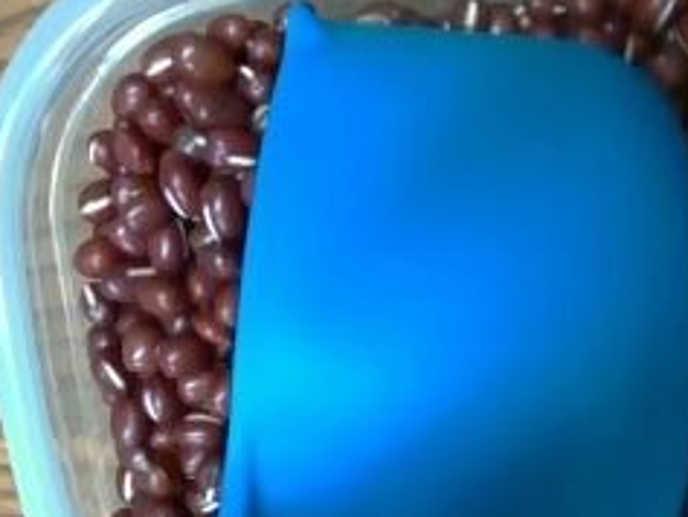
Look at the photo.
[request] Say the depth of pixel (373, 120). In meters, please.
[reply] 0.109 m.
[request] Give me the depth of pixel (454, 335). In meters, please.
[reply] 0.100 m.
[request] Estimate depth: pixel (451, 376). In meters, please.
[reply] 0.099 m.
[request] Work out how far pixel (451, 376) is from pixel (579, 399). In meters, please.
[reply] 0.015 m.
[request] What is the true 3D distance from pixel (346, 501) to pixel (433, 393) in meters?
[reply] 0.014 m.
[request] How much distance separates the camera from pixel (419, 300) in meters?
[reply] 0.100 m.
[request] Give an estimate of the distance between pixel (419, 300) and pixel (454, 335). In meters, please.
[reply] 0.005 m.
